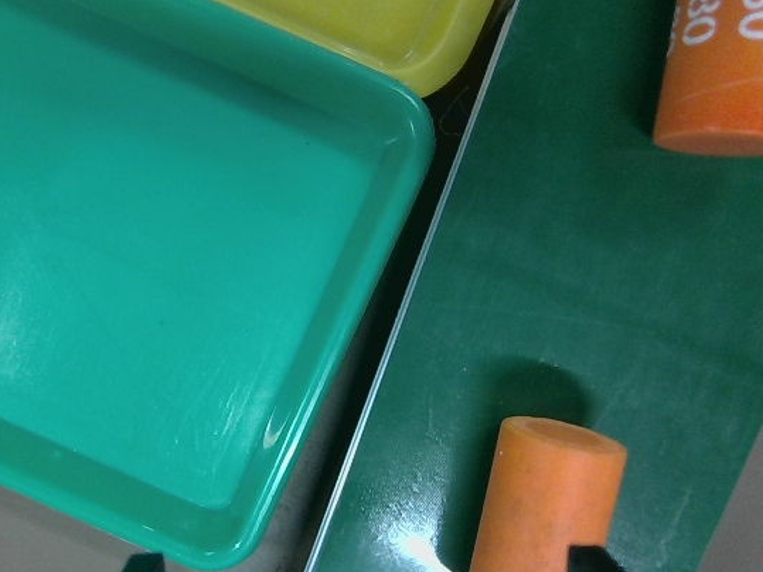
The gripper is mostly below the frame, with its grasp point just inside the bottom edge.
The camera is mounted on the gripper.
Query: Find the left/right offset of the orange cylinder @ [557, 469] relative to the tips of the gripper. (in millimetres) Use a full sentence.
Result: Taken left-right from the claw, the orange cylinder @ [557, 469] is located 76 mm to the right.
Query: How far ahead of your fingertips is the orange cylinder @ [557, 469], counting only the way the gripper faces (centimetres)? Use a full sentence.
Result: Projected onto the approach axis, the distance from the fingertips to the orange cylinder @ [557, 469] comes to 7.8 cm.
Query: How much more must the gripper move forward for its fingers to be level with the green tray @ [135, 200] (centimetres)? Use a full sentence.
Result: The forward distance from the fingertips along the gripper's pointing direction to the green tray @ [135, 200] is 17.8 cm.
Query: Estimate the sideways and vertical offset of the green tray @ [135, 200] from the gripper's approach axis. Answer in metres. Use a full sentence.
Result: To center the green tray @ [135, 200] on the tool axis, the gripper moves 0.100 m to the left and 0.101 m up.
